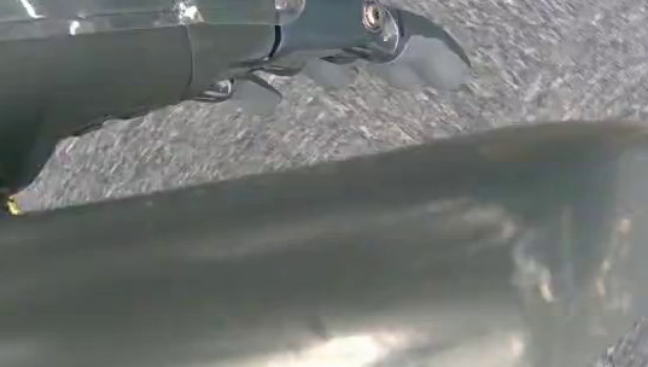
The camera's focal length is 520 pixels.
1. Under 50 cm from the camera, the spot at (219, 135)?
Nope.
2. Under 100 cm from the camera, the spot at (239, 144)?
Yep.
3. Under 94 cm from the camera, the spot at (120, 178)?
Yep.
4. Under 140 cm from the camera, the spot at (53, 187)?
Yep.
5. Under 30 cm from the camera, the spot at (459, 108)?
Nope.
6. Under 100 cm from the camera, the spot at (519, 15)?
Yep.
